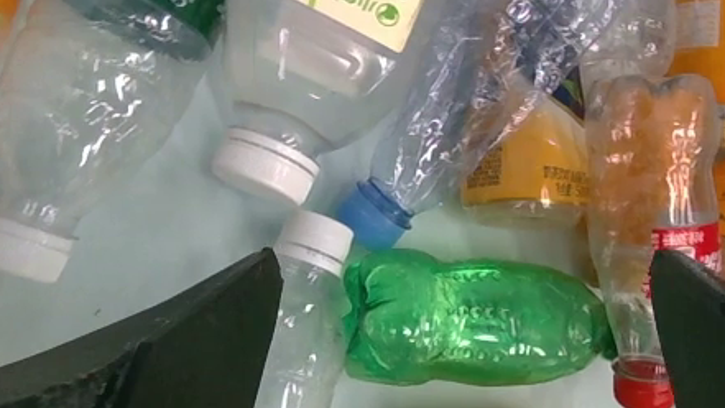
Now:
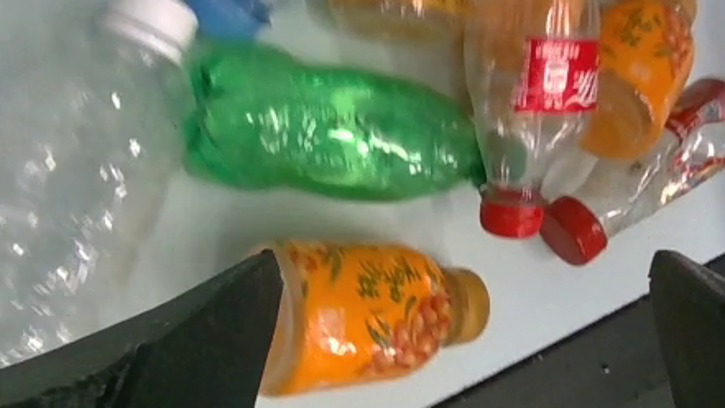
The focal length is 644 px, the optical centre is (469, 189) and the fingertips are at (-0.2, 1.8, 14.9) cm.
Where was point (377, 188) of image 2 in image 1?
[518, 374]
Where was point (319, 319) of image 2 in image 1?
out of view
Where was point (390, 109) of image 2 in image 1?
[525, 297]
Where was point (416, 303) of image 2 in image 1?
out of view
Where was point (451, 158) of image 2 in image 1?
[584, 338]
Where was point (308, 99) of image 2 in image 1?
[451, 297]
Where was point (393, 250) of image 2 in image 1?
out of view
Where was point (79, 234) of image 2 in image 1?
out of view
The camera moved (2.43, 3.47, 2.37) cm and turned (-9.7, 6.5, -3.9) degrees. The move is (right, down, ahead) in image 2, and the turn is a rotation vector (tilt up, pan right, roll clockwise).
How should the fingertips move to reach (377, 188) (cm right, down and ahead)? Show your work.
Match in image 1: (518, 374)
Lens distortion: small
Without the rotation = (518, 374) rotated by (9.7, -6.5, 3.9) degrees = (436, 261)
Parallax in y = 261 - 188 = 73 px
Pixels from centre = 261 - 189 = 72 px
Depth = (focal length · move down - pixels from centre · move ahead) / parallax = (644 · 3.47 - 72 · 2.37) / 73 = (2234.68 - 170.64) / 73 = 2064.04 / 73 = 28.3 cm
Right of the camera = (x - centre x) · depth / focal length = (377 - 469) · 28.3 / 644 = -4.0 cm
Down from the camera = (y - centre y) · depth / focal length = (188 - 189) · 28.3 / 644 = 0.0 cm
Offset = (right, down, depth) - fingertips = (-4.0, 0.0, 28.3) - (-0.2, 1.8, 14.9) = (-3.8, -1.8, 13.4) cm
Between the fingers? no
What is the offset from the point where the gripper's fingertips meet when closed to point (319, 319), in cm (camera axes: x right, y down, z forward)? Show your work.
Match in image 1: out of view, so can't triangulate
Depth by eye ≈ 24.4 cm
Right of the camera = (x - centre x) · depth / focal length = (319 - 469) · 24.4 / 644 = -5.7 cm
Down from the camera = (y - centre y) · depth / focal length = (319 - 189) · 24.4 / 644 = 4.9 cm
Offset = (right, down, depth) - fingertips = (-5.7, 4.9, 24.4) - (-0.2, 1.8, 14.9) = (-5.5, 3.1, 9.5) cm
Between the fingers? no
